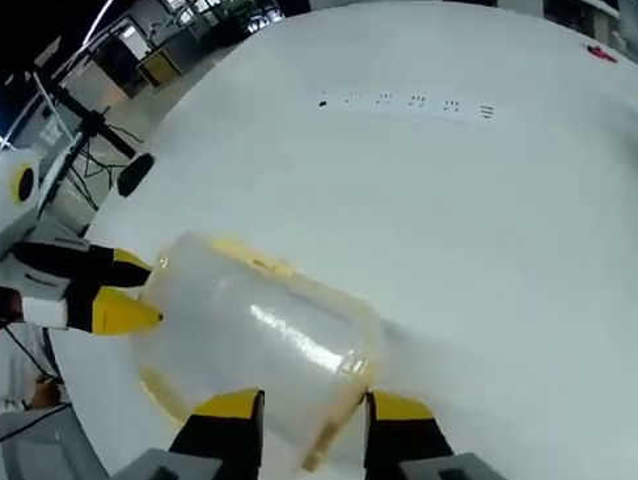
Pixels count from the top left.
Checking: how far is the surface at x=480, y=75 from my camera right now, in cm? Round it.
28 cm from the camera.

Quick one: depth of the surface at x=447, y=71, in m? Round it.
I'd say 0.30 m.

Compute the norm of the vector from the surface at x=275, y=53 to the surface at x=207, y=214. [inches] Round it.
Around 19 in, point to point.

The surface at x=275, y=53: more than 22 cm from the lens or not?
Yes.

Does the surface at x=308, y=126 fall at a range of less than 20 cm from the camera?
No.

